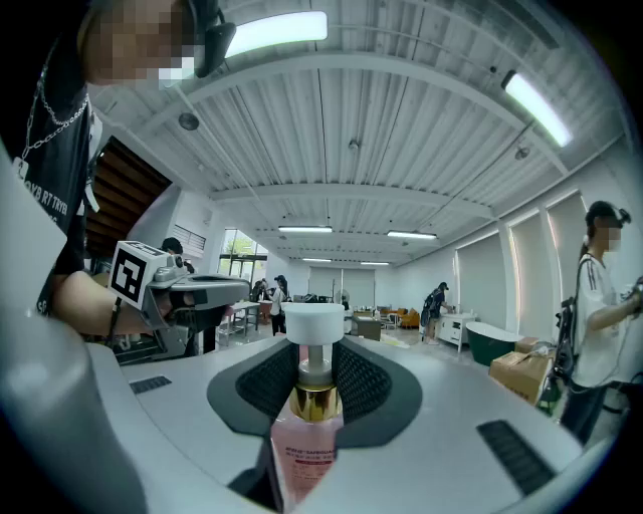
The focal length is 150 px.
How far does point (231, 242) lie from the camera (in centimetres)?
658.4

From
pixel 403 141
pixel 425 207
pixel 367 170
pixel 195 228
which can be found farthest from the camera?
pixel 195 228

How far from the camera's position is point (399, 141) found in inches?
52.31

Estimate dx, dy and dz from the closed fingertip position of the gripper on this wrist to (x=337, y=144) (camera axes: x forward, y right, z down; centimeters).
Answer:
(140.7, 22.2, -141.3)

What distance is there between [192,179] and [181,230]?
5503 mm

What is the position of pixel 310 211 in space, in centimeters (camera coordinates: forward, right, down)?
(312.2, -16.4, -103.6)

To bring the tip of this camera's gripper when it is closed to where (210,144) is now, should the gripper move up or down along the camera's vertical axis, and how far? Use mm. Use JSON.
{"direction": "up", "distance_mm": 1531}

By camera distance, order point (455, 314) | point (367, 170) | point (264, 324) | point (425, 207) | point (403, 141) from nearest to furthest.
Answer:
point (403, 141) → point (367, 170) → point (425, 207) → point (455, 314) → point (264, 324)

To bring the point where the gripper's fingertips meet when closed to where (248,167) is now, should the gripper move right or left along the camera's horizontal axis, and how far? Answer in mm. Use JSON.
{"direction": "left", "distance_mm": 1015}

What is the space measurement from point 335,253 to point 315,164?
4.13 metres

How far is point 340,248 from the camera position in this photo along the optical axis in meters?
5.45

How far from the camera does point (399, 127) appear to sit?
1.17 metres

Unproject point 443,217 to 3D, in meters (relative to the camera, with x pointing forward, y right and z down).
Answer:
(2.676, 2.705, -0.928)

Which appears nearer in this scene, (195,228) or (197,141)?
(197,141)

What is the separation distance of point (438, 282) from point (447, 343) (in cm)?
191.2

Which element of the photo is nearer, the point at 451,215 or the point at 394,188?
the point at 394,188

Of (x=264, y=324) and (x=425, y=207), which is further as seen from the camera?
(x=264, y=324)

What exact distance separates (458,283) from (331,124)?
4.64 metres

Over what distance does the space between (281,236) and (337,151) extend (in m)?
2.53

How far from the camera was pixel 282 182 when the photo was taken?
2254mm

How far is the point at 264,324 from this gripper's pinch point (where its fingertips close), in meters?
5.20

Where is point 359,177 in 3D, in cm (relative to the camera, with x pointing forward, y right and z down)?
(202.7, 59.5, -122.1)

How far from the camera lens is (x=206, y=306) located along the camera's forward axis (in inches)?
5.85

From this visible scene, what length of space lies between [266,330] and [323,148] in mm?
4376

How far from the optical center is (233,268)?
6.37 meters

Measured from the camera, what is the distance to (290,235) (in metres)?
4.22

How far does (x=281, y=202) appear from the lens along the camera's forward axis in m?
2.82
